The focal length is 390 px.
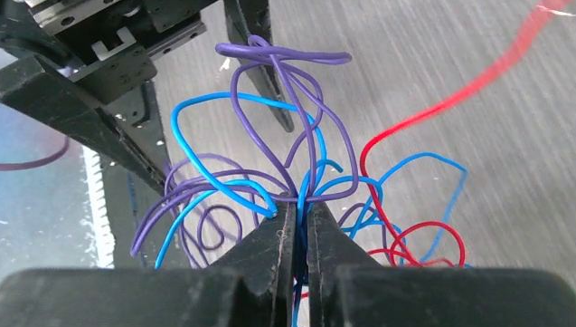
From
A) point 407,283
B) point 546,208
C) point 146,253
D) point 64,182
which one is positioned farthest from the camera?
point 64,182

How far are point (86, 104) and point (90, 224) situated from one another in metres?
0.335

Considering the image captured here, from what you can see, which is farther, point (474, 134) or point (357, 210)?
point (357, 210)

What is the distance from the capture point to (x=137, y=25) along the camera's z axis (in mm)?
216

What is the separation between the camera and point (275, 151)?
1.202ft

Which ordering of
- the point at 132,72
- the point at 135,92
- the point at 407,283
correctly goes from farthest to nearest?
the point at 135,92
the point at 132,72
the point at 407,283

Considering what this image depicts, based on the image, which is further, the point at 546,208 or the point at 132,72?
the point at 546,208

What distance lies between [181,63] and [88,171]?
7.11 inches

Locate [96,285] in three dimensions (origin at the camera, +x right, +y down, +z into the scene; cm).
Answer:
(-1.6, 1.0, 3.4)

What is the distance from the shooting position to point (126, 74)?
9.07 inches

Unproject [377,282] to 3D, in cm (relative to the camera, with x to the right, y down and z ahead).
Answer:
(0.8, 1.0, 3.4)

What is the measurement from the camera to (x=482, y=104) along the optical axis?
28.4 centimetres

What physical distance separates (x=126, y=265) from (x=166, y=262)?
5.8cm

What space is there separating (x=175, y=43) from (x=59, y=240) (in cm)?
37.1

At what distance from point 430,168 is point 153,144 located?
300mm

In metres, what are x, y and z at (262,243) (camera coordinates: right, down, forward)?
(-0.006, 0.019, 0.096)

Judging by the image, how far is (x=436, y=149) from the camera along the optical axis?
297mm

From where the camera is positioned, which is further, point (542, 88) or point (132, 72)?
point (542, 88)

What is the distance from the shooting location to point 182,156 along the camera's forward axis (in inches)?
16.62

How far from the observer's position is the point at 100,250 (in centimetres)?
46.1

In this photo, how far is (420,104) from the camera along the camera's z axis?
0.307 metres

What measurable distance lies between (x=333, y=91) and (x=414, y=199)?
118 millimetres

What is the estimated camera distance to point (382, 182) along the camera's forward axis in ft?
1.010
